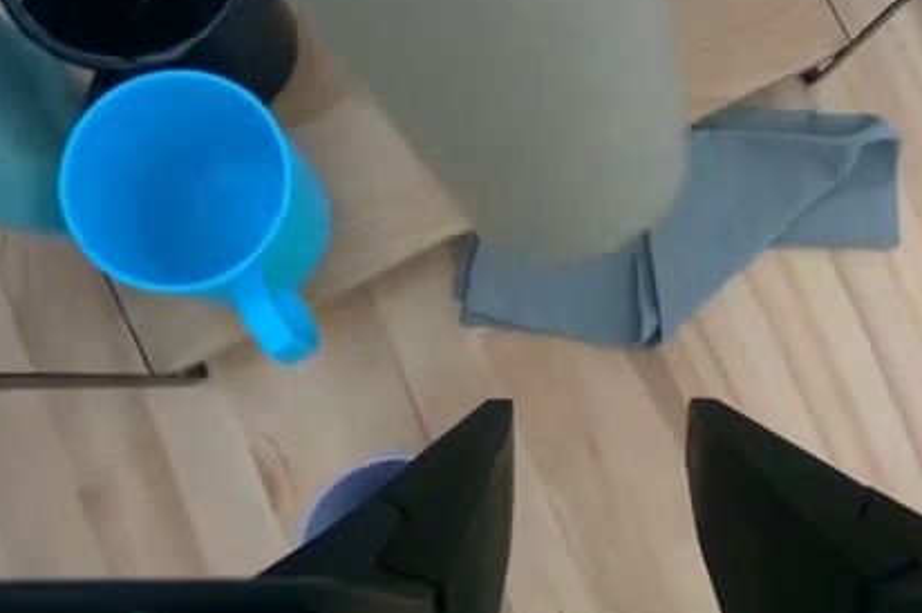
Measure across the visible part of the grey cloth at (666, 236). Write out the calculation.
Actual span ≈ 26.8 cm
Opposite edges: (463, 320), (898, 142)
Span in pixels = √((898 - 463)² + (320 - 142)²) = 470 px
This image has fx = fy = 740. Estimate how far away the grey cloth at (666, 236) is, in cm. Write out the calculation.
Depth = focal length · actual span / span in pixels = 740 · 26.8 / 470 = 42.2 cm
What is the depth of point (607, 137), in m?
0.15
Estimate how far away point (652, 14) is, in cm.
14.6
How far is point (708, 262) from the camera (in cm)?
41.2
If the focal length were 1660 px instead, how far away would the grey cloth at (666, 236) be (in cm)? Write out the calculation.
Depth = focal length · actual span / span in pixels = 1660 · 26.8 / 470 = 94.7 cm
